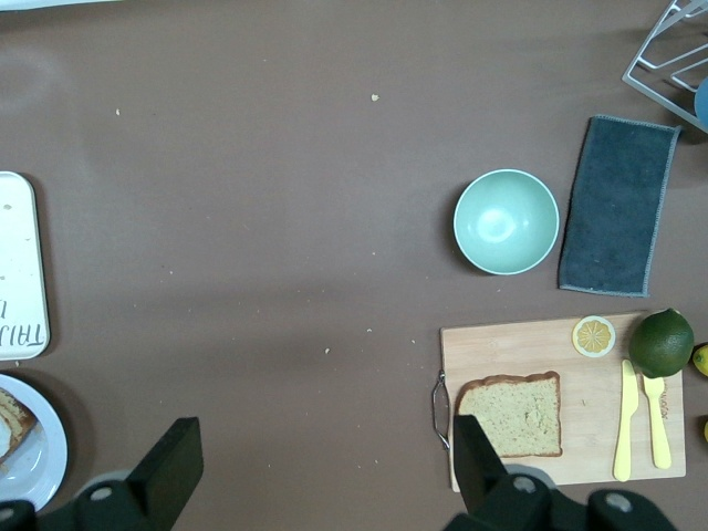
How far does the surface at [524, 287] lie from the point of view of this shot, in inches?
23.5 inches
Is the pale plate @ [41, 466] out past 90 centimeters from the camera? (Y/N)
N
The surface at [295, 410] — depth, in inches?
24.3 inches
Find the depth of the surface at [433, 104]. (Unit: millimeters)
585 millimeters
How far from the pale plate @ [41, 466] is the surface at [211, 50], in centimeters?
64.1 centimeters
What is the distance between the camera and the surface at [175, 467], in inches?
5.0 inches
